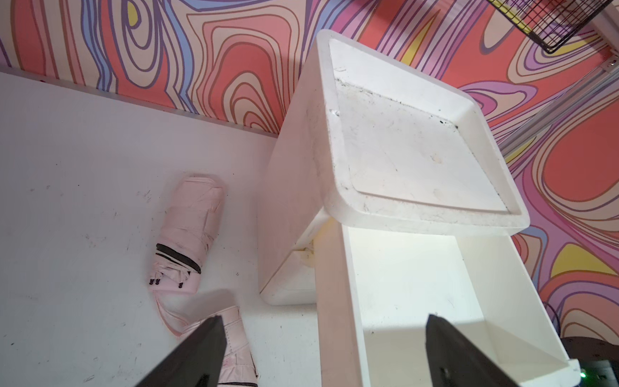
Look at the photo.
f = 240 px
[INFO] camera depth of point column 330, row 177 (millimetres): 176
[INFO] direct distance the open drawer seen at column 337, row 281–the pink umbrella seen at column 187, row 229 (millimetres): 239
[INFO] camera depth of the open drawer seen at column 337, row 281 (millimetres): 174
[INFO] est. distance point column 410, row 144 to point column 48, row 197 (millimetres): 457
